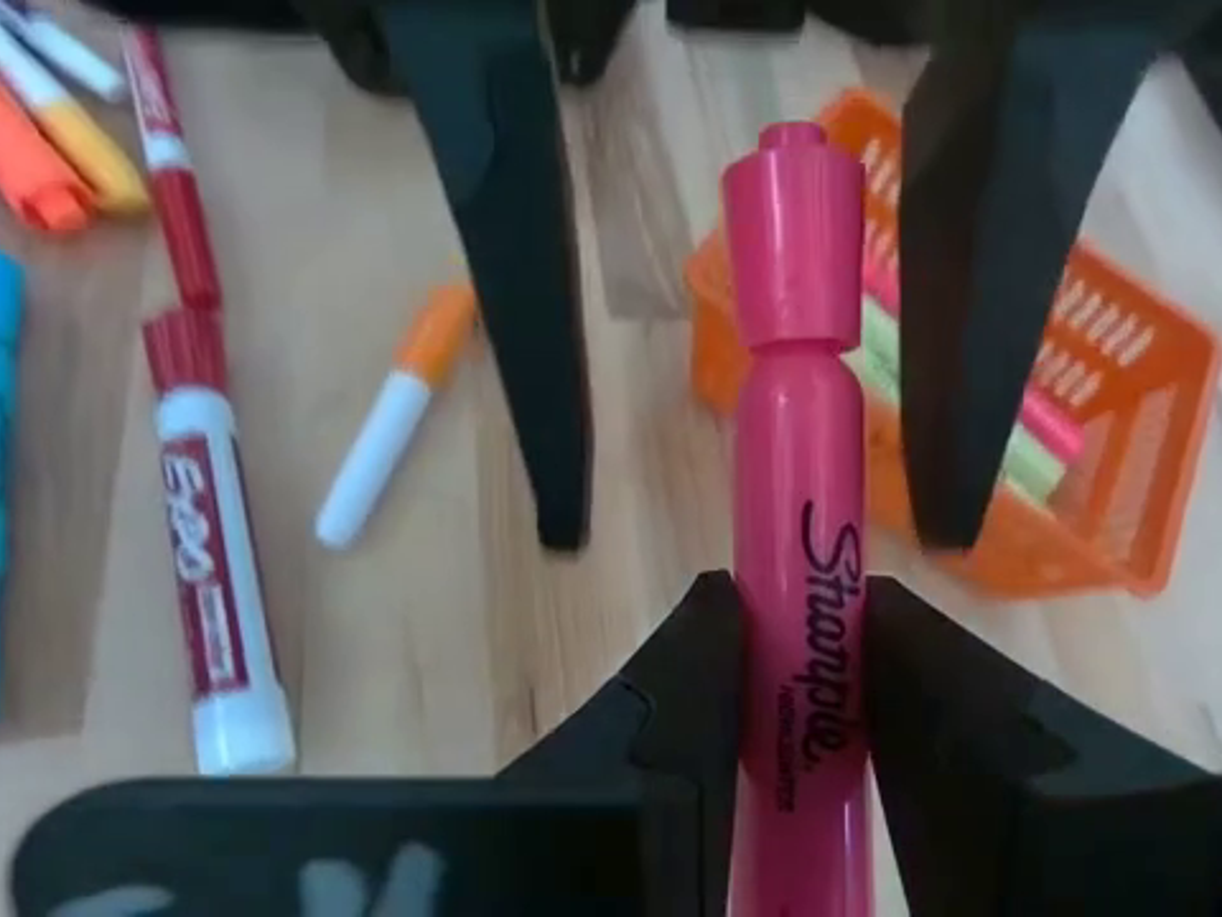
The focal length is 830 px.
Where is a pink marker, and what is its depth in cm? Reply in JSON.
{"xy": [795, 189], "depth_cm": 9.6}
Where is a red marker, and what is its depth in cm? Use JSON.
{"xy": [176, 199], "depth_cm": 23.3}
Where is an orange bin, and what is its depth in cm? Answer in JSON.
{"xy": [1129, 365], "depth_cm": 28.4}
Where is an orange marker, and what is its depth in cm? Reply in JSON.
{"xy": [42, 187], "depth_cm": 21.7}
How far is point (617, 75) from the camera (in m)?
0.323
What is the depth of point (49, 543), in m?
0.192
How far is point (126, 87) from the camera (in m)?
0.248
